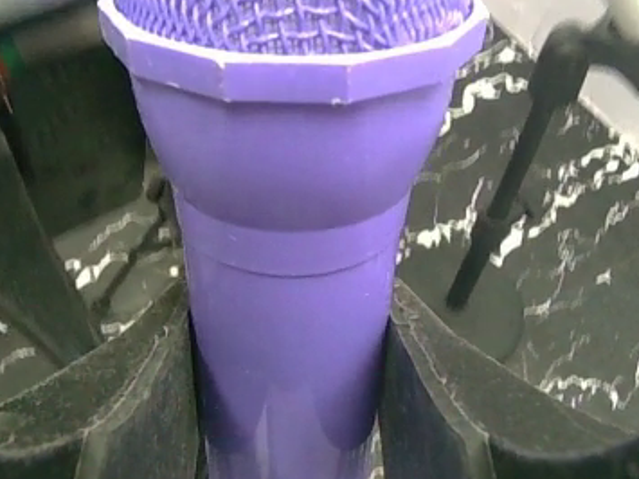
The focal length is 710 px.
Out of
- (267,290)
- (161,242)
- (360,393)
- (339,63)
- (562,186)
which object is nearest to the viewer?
(339,63)

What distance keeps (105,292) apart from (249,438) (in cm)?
47.0

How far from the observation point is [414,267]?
58.4 cm

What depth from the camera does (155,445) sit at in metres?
0.088

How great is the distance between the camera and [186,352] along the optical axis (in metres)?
0.110

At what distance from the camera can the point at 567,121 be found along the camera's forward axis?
0.706 meters

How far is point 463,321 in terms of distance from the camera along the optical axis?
1.833 ft

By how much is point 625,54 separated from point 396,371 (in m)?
0.259

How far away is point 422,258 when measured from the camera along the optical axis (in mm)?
591

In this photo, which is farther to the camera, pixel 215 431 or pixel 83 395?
pixel 215 431

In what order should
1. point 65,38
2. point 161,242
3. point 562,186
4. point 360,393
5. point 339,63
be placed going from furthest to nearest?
1. point 562,186
2. point 161,242
3. point 65,38
4. point 360,393
5. point 339,63

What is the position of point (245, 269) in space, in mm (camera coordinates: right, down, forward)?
(-10, 4, 96)

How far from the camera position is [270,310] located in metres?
0.100

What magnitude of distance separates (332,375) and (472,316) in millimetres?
469

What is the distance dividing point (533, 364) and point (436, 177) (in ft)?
0.621

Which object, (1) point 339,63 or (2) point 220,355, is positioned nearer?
(1) point 339,63

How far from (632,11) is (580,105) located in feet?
1.491

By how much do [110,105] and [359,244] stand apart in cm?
10.0

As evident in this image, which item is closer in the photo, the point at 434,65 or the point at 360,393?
the point at 434,65

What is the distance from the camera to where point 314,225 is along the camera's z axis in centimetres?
9.0

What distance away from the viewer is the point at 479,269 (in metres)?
0.506

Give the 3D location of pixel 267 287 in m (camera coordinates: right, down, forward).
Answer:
(-0.007, 0.006, 0.098)

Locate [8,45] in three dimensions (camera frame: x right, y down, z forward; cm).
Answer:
(-6.2, -3.8, 13.6)
